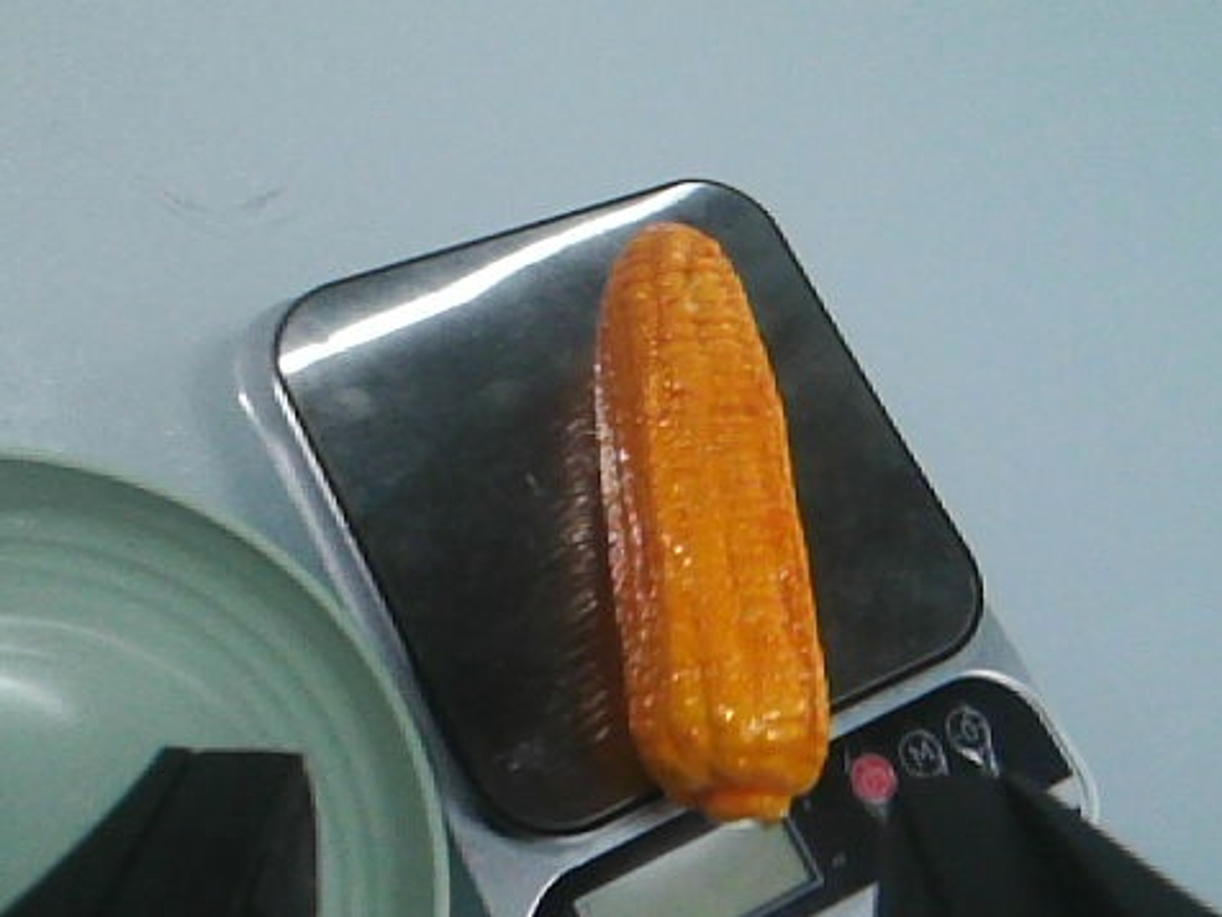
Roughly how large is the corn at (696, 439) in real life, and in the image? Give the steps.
Real size ≈ 13.2 cm
Opposite edges: (672, 225), (740, 817)
Apparent size = √((740 − 672)² + (817 − 225)²) = 596 px
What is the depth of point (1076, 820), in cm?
9.9
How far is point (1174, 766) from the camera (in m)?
0.34
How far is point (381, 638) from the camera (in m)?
0.28
